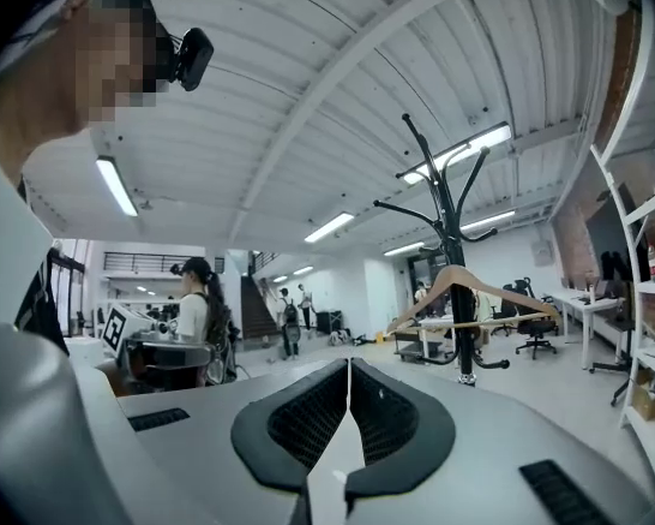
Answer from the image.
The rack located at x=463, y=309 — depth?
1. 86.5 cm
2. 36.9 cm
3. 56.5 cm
2
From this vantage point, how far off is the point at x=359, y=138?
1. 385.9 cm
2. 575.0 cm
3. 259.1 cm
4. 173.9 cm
4
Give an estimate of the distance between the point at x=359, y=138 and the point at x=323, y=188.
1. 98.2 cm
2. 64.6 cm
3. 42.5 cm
1
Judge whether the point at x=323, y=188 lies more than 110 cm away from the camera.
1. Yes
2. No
1
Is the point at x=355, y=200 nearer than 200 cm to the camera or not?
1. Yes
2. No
2
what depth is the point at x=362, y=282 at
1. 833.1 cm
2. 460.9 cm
2
